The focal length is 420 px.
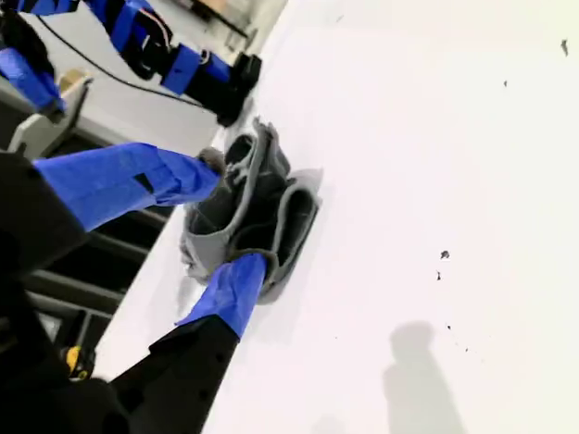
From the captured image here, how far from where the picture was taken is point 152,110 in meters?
2.52

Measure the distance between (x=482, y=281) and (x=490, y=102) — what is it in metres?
0.08

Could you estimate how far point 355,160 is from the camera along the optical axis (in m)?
0.25

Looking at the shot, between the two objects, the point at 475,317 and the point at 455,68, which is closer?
the point at 475,317

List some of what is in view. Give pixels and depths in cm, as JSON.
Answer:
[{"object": "towel", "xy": [292, 211], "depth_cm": 27.1}]

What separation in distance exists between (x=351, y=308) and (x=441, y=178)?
0.07 meters

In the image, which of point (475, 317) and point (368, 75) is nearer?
point (475, 317)

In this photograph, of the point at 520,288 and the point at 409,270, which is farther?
the point at 409,270

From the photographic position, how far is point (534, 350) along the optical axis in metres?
0.12

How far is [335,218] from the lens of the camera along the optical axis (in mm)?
250

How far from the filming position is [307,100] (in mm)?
364

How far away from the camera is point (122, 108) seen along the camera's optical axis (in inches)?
97.00

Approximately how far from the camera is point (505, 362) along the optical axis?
0.13m

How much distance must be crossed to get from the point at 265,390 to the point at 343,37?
0.27 metres

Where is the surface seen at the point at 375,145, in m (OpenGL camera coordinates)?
(0.049, 0.041, -0.239)

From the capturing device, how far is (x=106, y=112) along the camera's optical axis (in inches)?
96.42

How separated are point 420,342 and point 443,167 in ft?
0.25

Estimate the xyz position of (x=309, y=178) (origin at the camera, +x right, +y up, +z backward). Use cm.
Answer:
(1.5, 2.8, -30.1)
